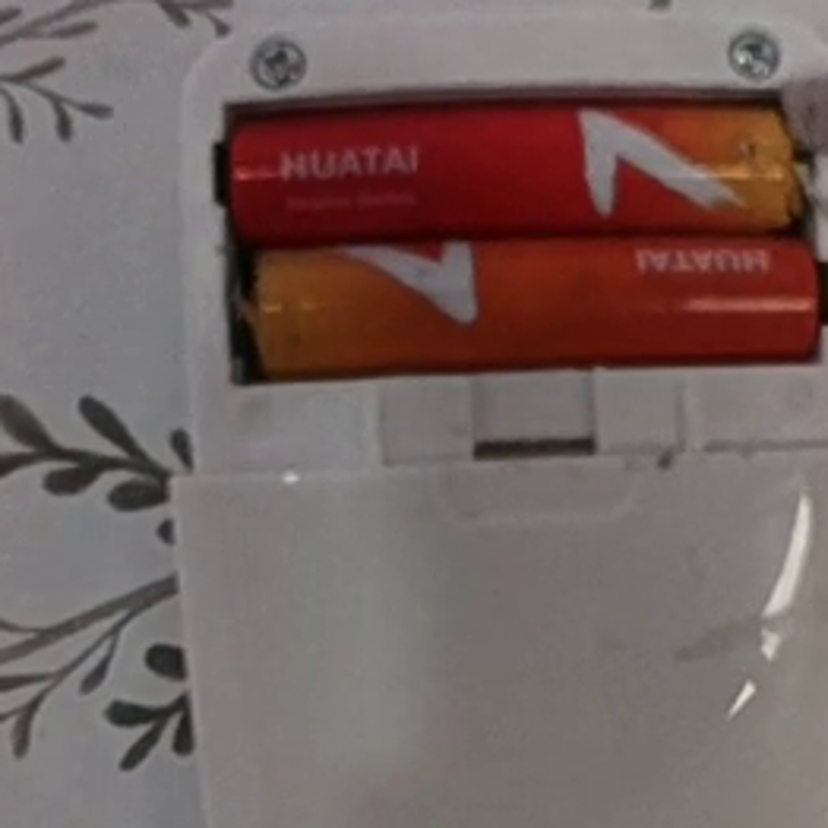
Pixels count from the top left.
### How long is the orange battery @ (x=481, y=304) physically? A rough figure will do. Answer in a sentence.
The longest visible dimension of the orange battery @ (x=481, y=304) is 44 mm.

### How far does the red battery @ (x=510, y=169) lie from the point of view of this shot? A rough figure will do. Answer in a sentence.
From the viewpoint of this photo, the red battery @ (x=510, y=169) is 76 mm away.

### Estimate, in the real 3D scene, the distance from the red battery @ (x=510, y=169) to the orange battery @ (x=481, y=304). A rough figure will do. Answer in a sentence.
In the real scene, the red battery @ (x=510, y=169) and the orange battery @ (x=481, y=304) are separated by 10 mm, point to point.

